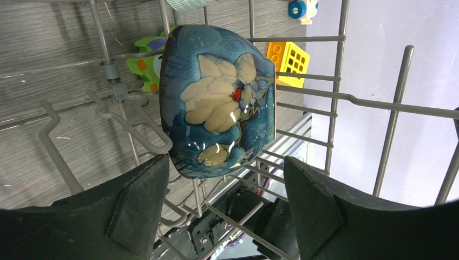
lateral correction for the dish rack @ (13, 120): Left.
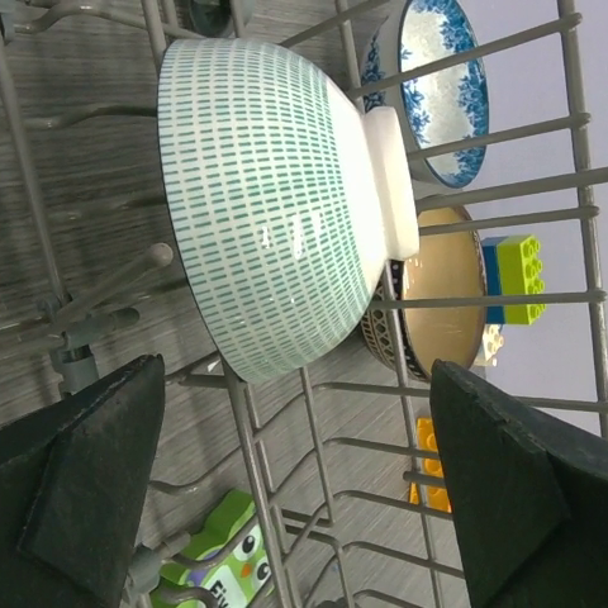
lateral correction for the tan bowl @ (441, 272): Right.
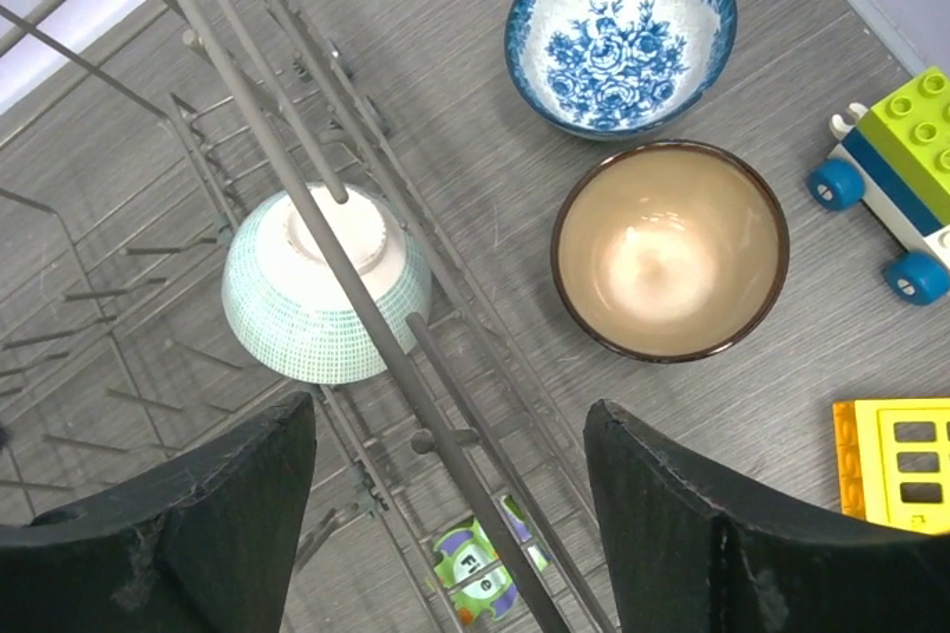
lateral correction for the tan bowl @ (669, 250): Right.
